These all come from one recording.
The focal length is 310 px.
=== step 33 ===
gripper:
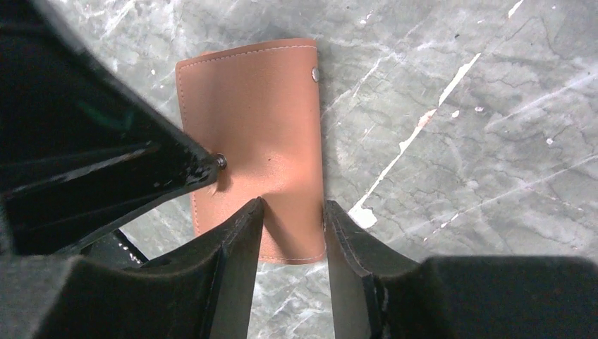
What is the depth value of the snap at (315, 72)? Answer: 143mm
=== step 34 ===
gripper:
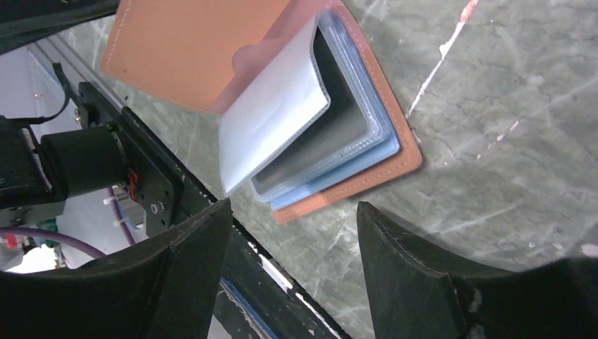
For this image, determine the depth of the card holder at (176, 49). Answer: 150mm
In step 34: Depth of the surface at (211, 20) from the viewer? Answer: 143mm
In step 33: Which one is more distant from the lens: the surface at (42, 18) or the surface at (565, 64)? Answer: the surface at (565, 64)
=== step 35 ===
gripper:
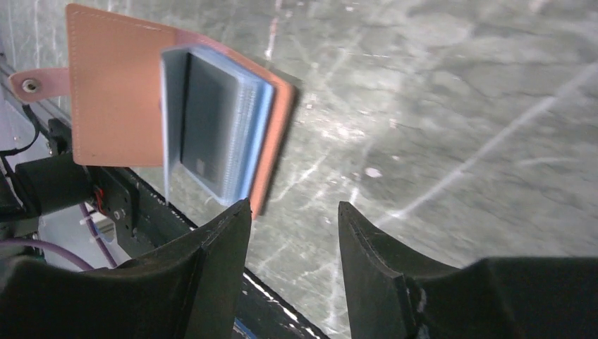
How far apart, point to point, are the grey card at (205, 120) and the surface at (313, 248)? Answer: 112mm
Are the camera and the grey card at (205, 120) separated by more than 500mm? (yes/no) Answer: no
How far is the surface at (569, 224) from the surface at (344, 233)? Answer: 90mm
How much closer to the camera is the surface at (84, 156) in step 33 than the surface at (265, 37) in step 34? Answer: 61mm
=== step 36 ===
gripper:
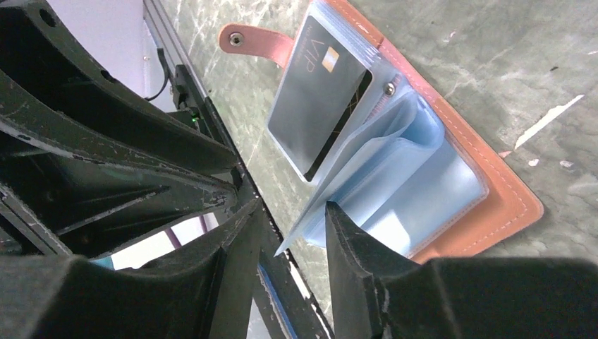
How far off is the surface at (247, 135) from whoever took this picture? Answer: 296mm
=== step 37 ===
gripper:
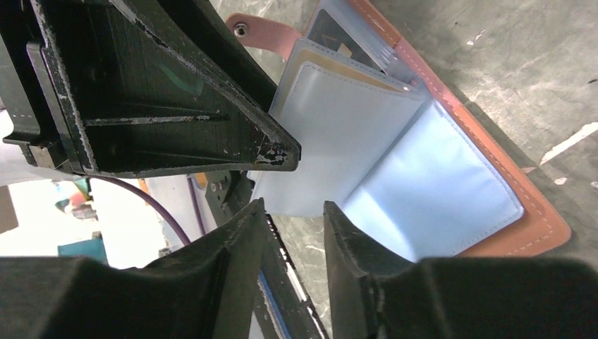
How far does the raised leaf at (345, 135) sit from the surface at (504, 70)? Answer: 65mm
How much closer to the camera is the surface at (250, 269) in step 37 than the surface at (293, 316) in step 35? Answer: 125mm
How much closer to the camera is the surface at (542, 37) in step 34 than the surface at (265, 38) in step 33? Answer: 57mm
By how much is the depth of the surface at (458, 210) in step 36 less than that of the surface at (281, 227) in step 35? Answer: 86mm
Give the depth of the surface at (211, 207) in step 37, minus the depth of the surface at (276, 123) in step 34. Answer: 258mm
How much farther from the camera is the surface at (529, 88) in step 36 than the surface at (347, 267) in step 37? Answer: 36mm
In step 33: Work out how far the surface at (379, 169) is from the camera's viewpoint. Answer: 148mm
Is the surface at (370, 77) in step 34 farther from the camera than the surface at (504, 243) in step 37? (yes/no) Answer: yes
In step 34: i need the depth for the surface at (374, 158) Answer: 143mm
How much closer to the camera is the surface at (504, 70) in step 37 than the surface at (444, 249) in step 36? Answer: 28mm
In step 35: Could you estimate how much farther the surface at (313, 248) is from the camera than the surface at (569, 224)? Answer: 84mm
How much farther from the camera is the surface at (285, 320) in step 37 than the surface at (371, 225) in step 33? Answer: 133mm
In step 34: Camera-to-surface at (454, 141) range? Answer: 128mm
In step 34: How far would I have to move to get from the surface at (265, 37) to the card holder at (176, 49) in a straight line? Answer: 44mm
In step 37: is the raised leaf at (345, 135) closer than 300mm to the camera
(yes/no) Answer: yes
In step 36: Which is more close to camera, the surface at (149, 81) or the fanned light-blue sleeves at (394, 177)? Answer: the fanned light-blue sleeves at (394, 177)
